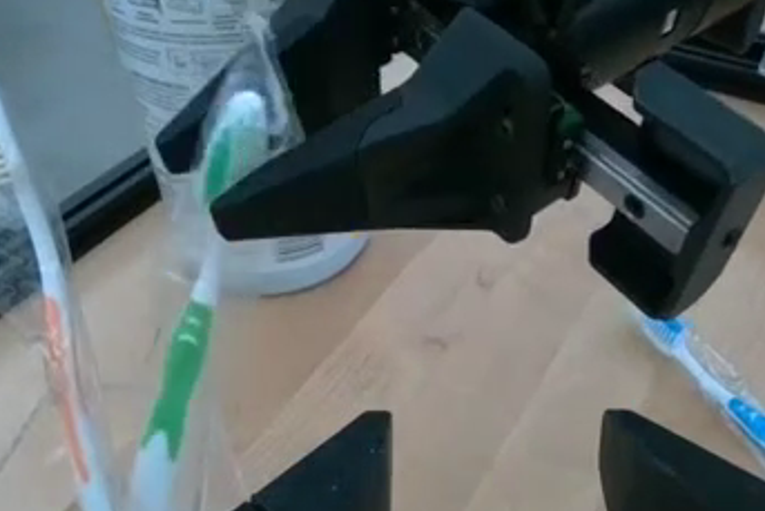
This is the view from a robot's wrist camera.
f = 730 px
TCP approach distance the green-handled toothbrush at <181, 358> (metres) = 0.101
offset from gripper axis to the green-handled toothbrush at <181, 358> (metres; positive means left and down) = (0.084, 0.032)
